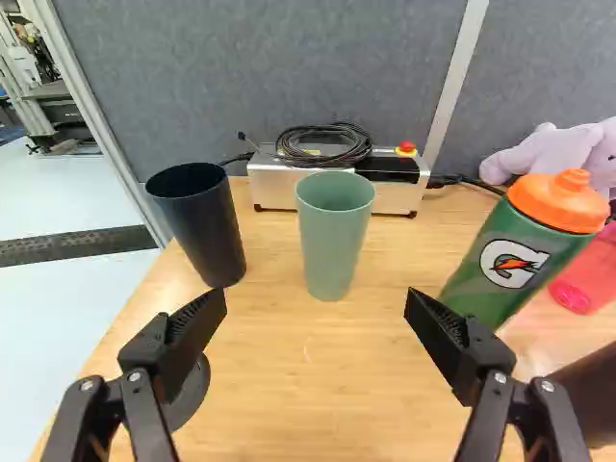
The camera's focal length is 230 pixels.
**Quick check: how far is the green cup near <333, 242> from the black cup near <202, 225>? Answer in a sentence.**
Going straight from the green cup near <333, 242> to the black cup near <202, 225> covers 154 mm.

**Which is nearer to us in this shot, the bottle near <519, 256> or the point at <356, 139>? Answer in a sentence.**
Between the bottle near <519, 256> and the point at <356, 139>, the one that comes first in depth is the bottle near <519, 256>.

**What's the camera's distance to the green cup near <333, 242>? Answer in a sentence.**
The distance from the camera to the green cup near <333, 242> is 249 mm.

